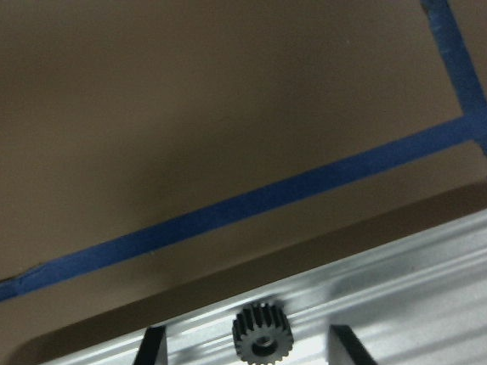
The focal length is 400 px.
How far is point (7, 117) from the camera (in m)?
0.17
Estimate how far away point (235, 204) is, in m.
0.16
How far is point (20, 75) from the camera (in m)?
0.17
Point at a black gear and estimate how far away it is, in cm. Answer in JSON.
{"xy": [262, 331], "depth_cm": 14.1}
